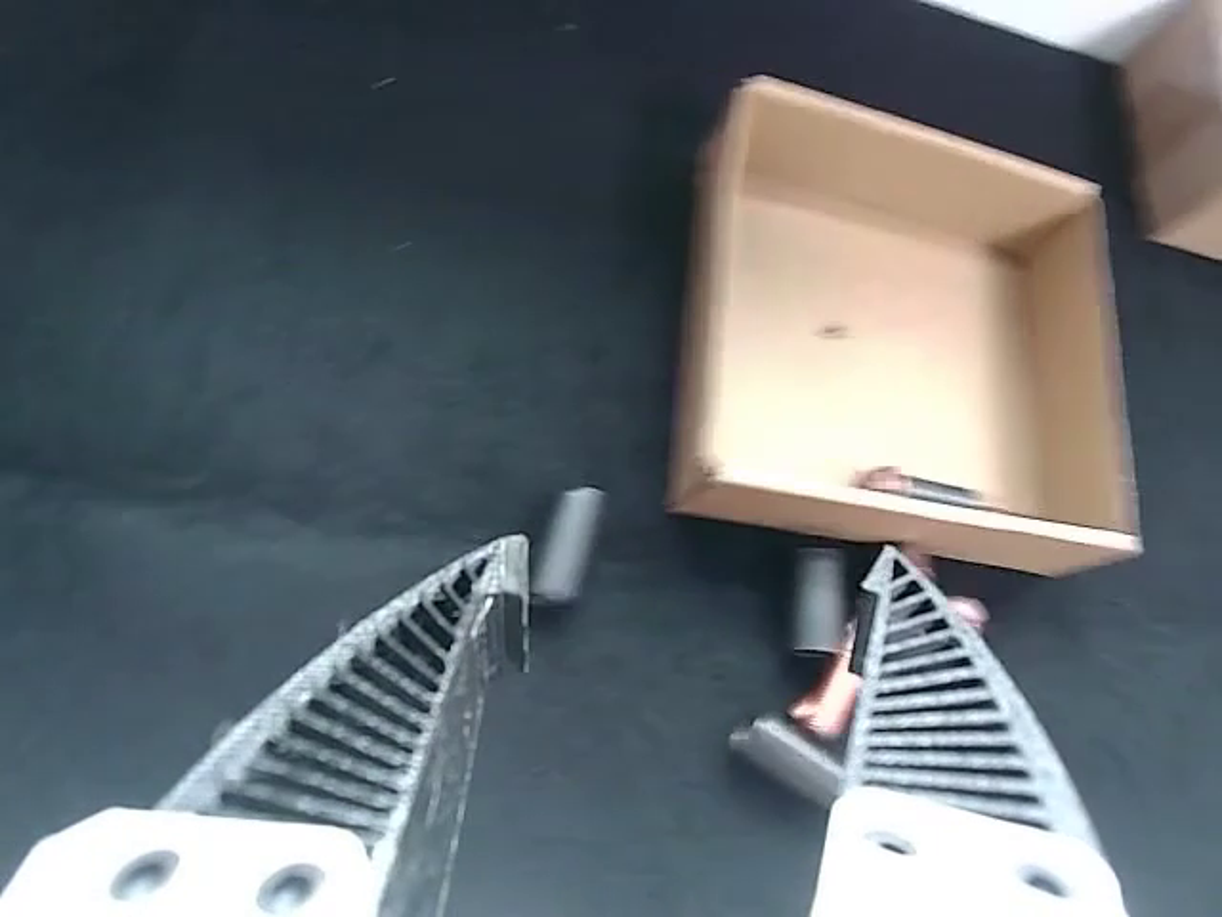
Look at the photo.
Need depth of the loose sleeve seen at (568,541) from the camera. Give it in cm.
27.0 centimetres.
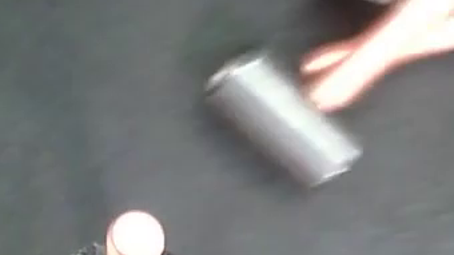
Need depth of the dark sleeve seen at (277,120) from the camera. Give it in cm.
15.7 centimetres.
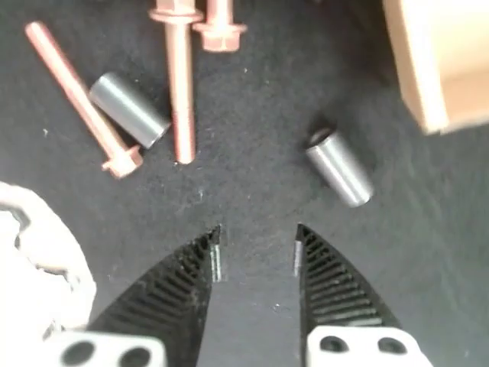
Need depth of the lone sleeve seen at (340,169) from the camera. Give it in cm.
17.3 centimetres.
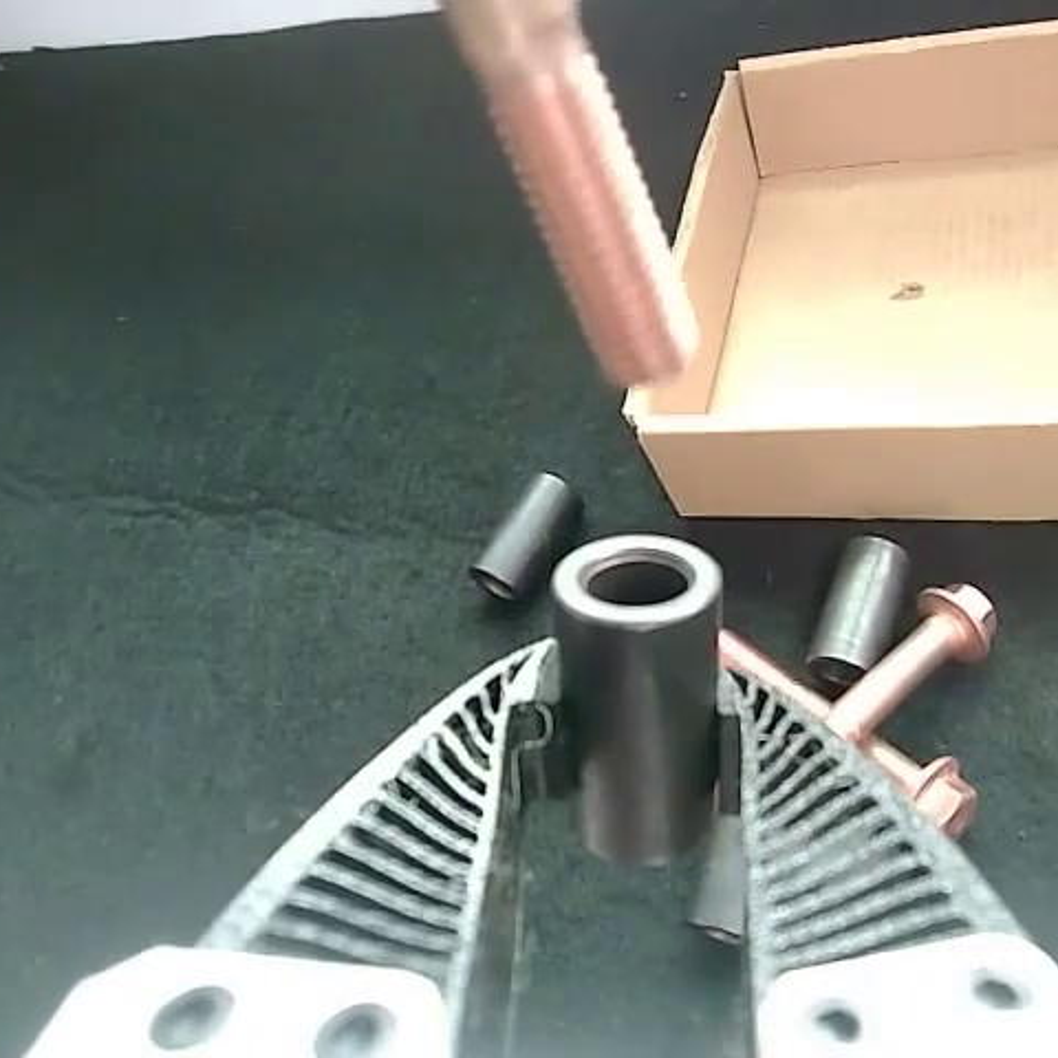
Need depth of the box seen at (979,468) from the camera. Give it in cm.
25.5 centimetres.
